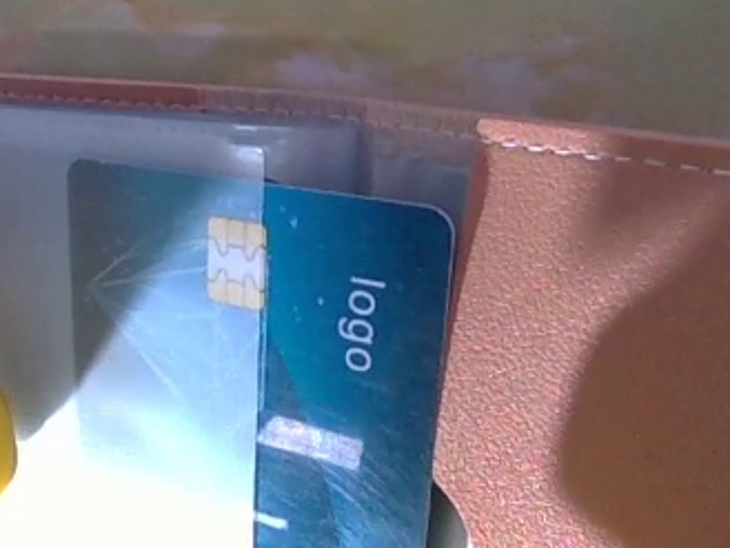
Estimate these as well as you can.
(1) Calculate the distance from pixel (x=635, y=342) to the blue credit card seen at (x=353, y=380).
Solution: around 3.2 centimetres
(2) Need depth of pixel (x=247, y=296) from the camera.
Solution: around 10.7 centimetres
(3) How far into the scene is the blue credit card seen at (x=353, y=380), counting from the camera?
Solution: around 10.3 centimetres
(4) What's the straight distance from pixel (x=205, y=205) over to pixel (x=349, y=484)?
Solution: around 3.9 centimetres
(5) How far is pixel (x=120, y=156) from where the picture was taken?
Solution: around 11.2 centimetres
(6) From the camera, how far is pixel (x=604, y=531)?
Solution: around 10.5 centimetres
